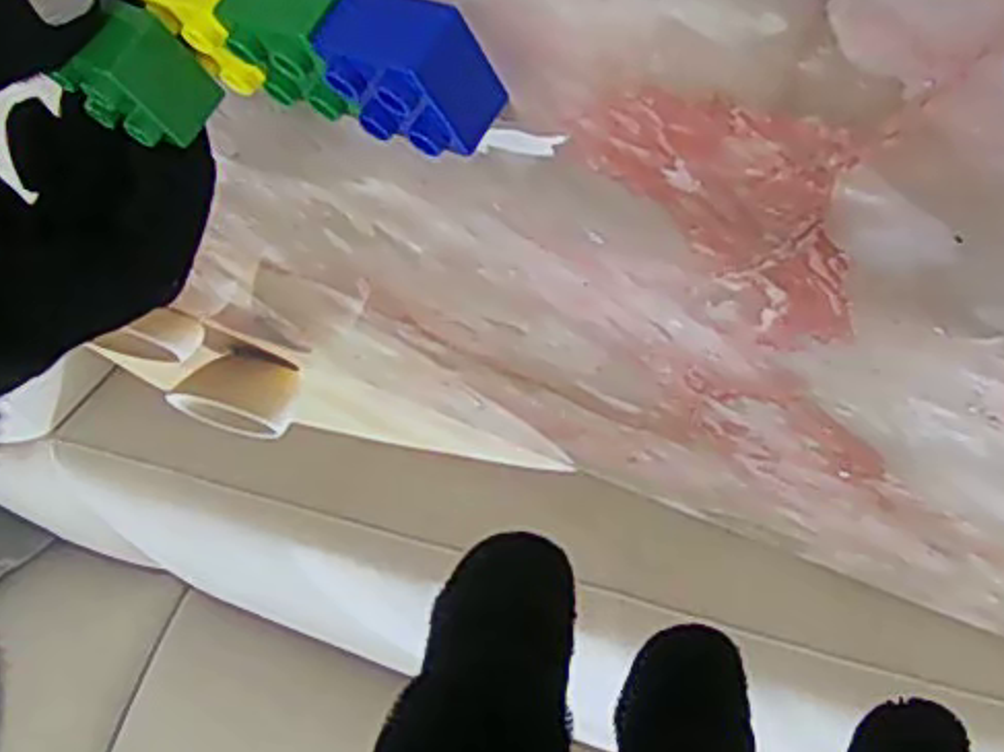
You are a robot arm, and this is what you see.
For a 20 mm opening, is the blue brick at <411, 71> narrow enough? no
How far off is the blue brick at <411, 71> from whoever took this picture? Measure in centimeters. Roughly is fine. 24
